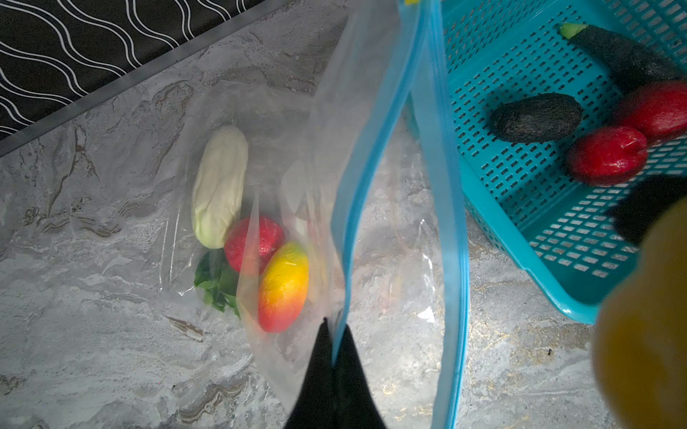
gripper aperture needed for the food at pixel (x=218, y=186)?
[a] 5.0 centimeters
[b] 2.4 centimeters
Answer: [a]
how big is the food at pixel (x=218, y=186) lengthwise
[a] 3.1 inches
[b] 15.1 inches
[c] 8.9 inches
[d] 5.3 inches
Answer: [d]
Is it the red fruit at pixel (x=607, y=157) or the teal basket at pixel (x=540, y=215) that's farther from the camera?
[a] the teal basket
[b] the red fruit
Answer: [a]
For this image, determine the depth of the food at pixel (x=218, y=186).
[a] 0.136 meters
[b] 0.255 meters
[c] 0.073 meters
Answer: [b]
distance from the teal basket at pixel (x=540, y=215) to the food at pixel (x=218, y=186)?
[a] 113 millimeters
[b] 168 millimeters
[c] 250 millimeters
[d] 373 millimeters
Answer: [d]
